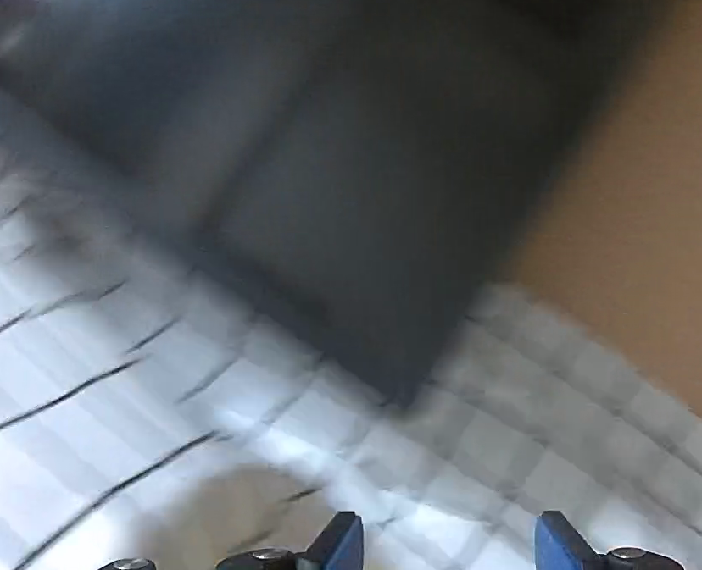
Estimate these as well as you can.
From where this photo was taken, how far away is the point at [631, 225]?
about 39.7 cm
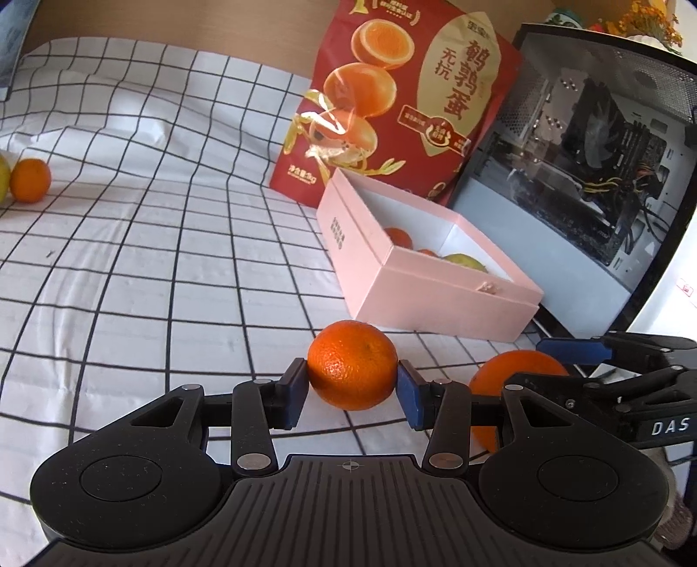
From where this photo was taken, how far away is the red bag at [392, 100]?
about 35.4 cm
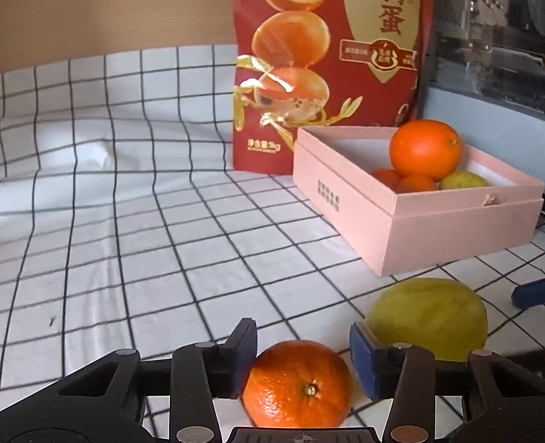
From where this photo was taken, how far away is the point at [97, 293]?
about 24.2 cm
